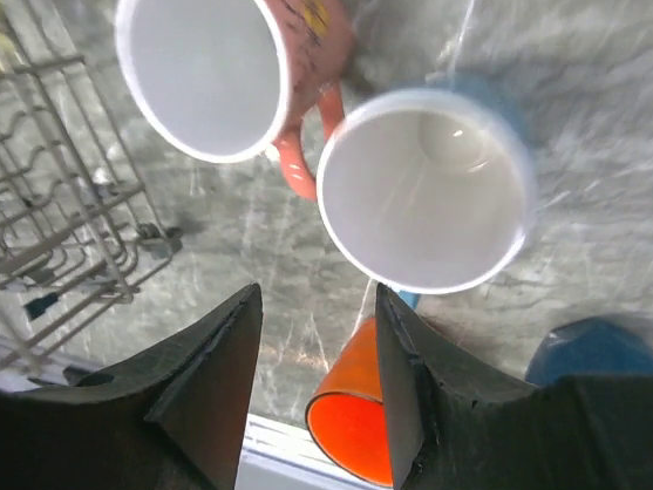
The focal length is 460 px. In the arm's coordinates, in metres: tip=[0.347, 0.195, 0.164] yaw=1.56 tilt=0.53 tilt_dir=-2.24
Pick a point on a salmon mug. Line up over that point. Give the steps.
Salmon mug: at (231, 48)
Going straight down, the gripper lands at: (436, 145)
Offset right in the image ≈ -0.088 m
Offset up in the image ≈ 0.057 m
Image right, in the arm's axes = (cos(yaw), sin(yaw)) = (cos(1.56), sin(1.56)) = (0.011, 1.000)
Image up, in the arm's axes = (-sin(yaw), cos(yaw)) = (-1.000, 0.011)
Move = offset right · image right + offset up · image up = -0.088 · (0.011, 1.000) + 0.057 · (-1.000, 0.011) = (-0.058, -0.087) m
Target = tip + move = (0.347, 0.195) + (-0.058, -0.087) = (0.289, 0.108) m
Distance to move = √((-0.058)² + (-0.087)²) = 0.105 m
Already lined up (within 0.02 m)? 0.105 ≥ 0.02, so no
